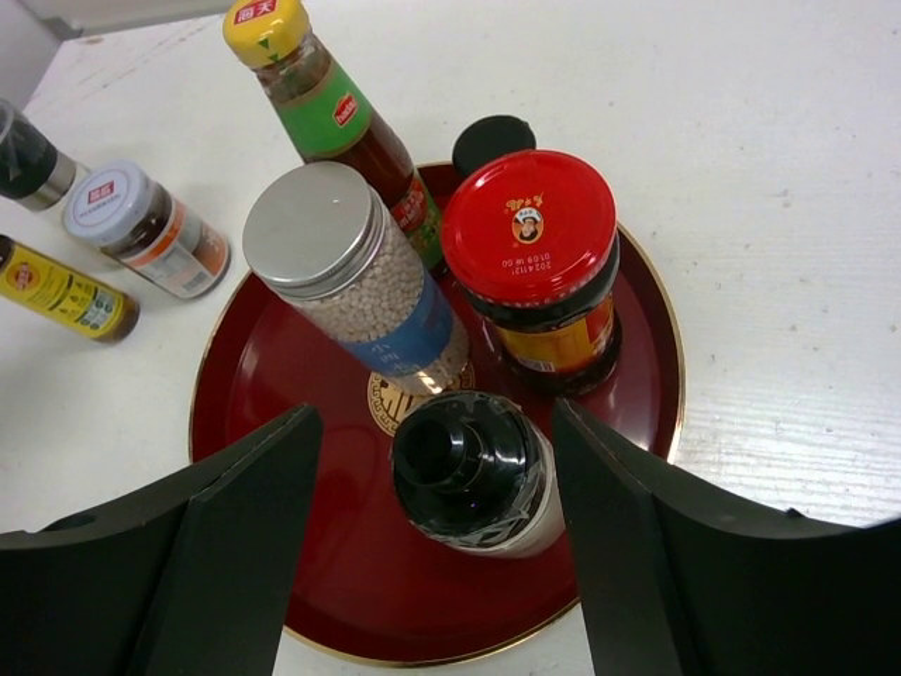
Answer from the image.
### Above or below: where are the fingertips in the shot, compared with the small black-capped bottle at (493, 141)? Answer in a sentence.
In the shot, the fingertips are below the small black-capped bottle at (493, 141).

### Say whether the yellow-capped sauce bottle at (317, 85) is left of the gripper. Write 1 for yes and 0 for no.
1

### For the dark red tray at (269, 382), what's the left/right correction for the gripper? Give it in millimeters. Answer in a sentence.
The arm's lateral step to align the jaws with the dark red tray at (269, 382) is 119 millimeters left.

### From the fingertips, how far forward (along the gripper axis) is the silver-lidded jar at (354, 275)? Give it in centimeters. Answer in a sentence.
The forward offset of the silver-lidded jar at (354, 275) from the gripper's fingertips along the approach axis is 7.7 centimeters.

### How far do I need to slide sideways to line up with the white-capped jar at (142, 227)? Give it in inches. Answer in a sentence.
To be in line with the white-capped jar at (142, 227), the fingertips should slide 7.8 inches left.

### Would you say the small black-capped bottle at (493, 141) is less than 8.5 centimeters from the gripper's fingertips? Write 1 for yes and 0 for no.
0

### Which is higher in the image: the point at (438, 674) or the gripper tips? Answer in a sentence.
In the image, the gripper tips appear higher than the point at (438, 674).

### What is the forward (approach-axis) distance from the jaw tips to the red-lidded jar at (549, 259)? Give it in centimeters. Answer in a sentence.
The gripper's remaining advance to be level with the red-lidded jar at (549, 259) is 6.7 centimeters.

